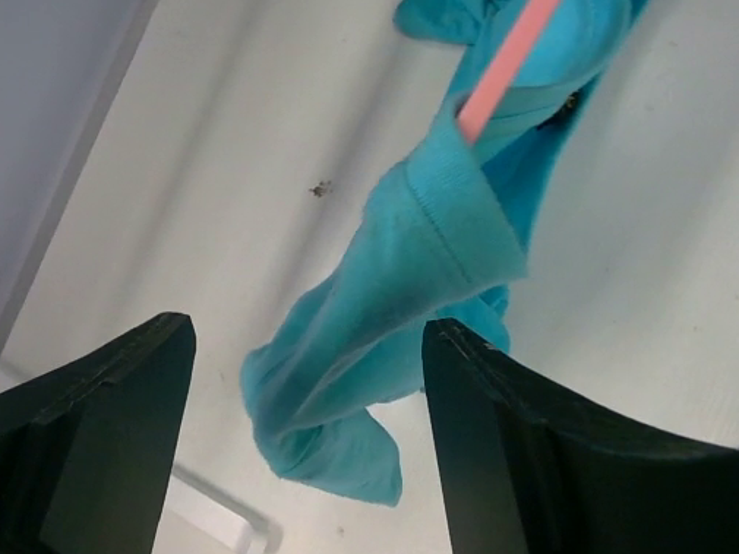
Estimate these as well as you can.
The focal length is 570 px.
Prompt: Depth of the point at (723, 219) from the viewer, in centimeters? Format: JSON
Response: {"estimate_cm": 43.9}

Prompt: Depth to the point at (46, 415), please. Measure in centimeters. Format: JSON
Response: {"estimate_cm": 7.7}

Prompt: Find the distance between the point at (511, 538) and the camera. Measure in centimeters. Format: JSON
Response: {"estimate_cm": 8.5}

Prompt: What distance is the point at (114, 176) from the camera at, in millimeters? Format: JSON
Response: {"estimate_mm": 578}

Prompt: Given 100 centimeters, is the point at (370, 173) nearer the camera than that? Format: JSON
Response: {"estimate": true}

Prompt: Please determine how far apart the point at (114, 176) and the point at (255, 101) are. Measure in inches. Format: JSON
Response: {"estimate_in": 6.8}

